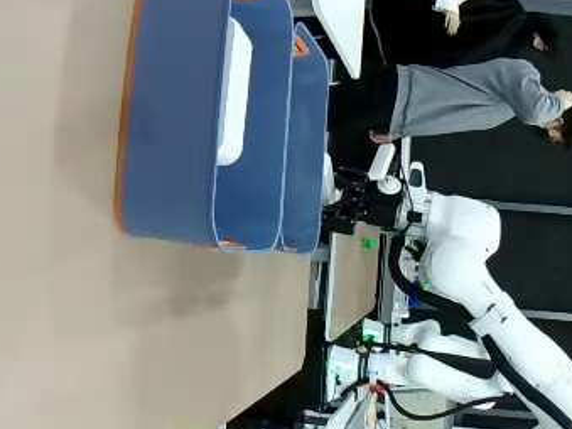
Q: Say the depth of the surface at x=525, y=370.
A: 34 in
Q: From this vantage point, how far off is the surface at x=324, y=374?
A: 79 in
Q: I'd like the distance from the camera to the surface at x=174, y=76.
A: 20 in
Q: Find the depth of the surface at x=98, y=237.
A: 20 in
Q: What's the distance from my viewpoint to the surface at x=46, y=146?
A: 17 in
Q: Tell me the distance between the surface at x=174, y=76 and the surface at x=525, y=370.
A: 27 in
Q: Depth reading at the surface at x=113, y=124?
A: 20 in
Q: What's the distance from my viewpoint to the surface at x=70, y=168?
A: 18 in
